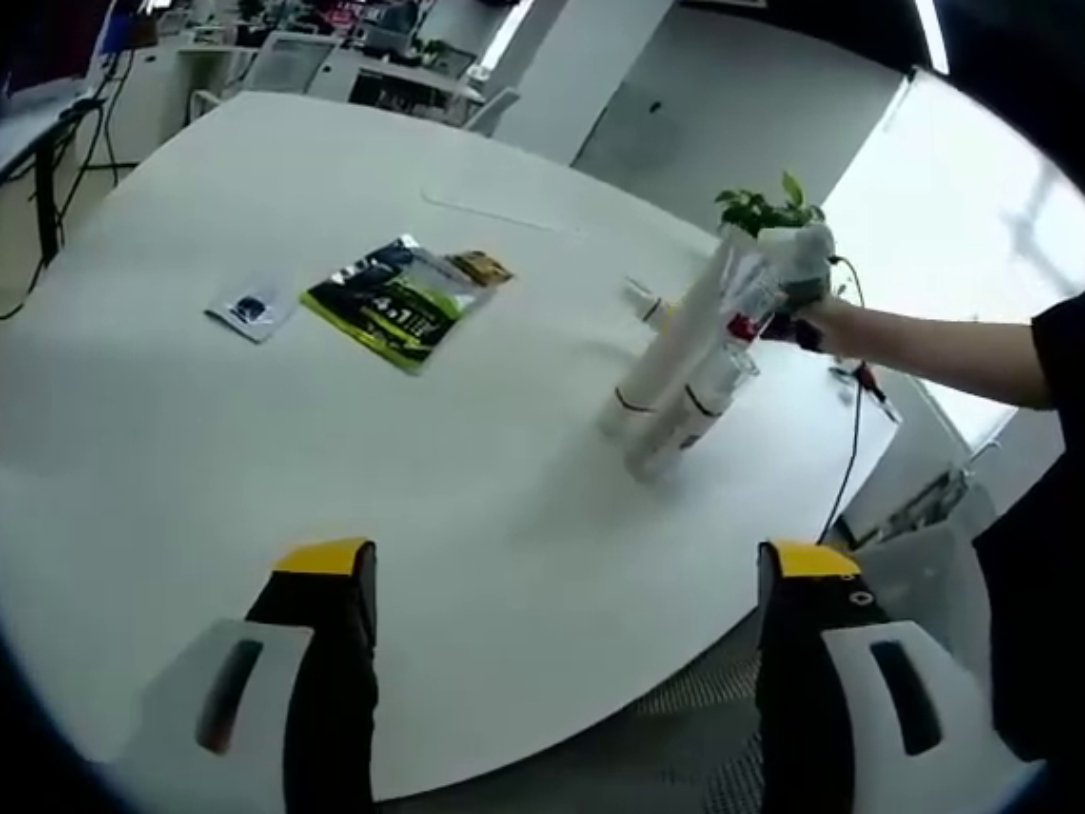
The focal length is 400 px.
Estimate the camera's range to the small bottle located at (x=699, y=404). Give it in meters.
0.260 m.

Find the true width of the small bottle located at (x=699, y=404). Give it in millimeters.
Approximately 34 mm.

